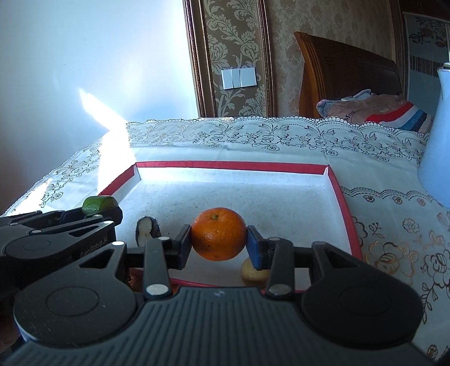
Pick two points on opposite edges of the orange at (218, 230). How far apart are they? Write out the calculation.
Real size ≈ 3.5 cm
Opposite edges: (217, 207), (220, 261)
Size in pixels = √((220 − 217)² + (261 − 207)²) = 54 px
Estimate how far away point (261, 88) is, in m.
0.946
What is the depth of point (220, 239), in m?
0.122
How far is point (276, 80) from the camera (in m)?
1.010
